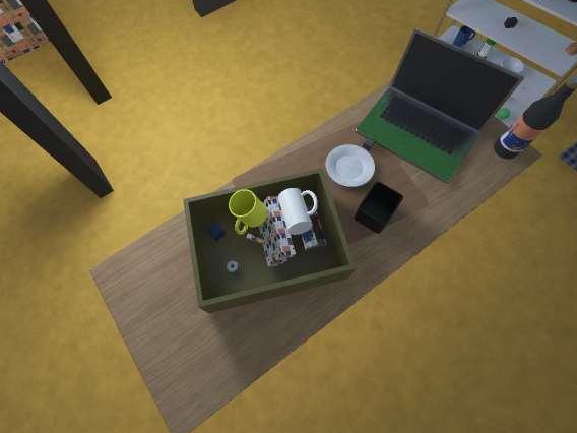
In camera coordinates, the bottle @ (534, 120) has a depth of 0.965 m.
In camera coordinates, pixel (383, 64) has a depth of 2.254 m.
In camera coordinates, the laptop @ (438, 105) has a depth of 1.162 m.
